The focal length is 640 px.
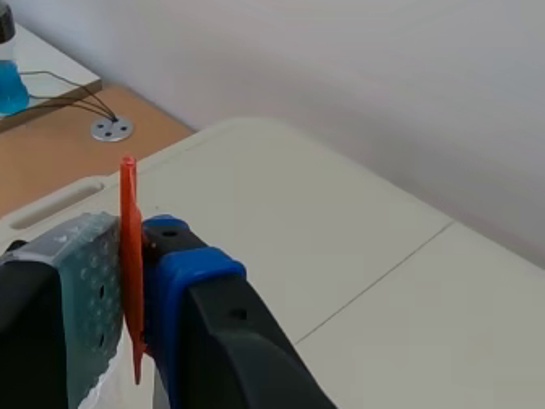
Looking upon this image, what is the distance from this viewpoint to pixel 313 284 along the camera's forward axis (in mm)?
563

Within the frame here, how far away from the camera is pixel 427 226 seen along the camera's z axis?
2.064 ft

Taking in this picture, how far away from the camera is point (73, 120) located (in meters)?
1.11

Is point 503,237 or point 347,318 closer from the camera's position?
point 347,318

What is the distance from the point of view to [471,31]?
2.246 feet

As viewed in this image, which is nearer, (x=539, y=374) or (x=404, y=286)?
(x=539, y=374)

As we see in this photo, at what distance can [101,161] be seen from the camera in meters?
1.03

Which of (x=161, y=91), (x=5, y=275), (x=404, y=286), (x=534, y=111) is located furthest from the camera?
(x=161, y=91)

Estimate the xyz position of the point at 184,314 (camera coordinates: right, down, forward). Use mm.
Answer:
(-14, 18, 101)

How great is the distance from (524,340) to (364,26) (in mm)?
408

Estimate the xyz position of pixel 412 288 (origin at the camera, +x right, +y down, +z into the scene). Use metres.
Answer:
(0.120, 0.073, 0.568)

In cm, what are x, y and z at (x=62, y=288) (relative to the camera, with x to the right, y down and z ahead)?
(-3.4, 1.4, 9.9)

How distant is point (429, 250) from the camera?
604 mm

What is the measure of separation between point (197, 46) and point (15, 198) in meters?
0.37

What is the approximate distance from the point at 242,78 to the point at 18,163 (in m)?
0.39

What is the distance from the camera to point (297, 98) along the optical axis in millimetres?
899

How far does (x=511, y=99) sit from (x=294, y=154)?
0.748ft

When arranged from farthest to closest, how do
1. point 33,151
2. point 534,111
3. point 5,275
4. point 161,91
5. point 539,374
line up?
point 161,91
point 33,151
point 534,111
point 539,374
point 5,275

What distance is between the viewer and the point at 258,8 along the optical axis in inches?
34.29

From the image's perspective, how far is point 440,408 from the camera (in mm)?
480

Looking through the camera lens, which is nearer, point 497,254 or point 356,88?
point 497,254

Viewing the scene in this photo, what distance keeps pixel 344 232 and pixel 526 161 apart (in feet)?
0.76

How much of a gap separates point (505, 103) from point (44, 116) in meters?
0.78
